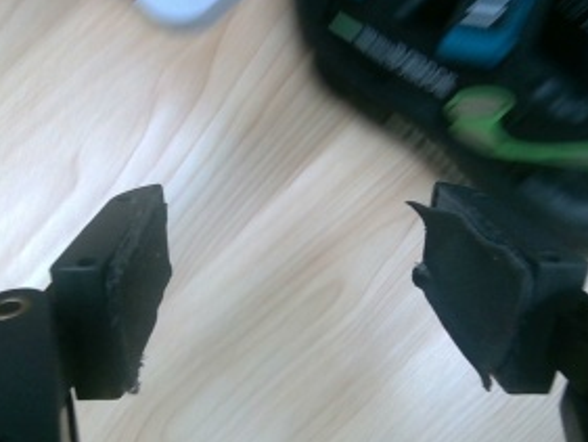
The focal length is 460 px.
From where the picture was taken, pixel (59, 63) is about 8.9 inches away.
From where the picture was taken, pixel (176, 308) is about 8.0 inches away.
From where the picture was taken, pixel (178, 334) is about 7.9 inches away.
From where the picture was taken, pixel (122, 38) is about 8.9 inches away.
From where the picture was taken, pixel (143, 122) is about 8.6 inches away.
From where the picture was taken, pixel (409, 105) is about 7.3 inches away.
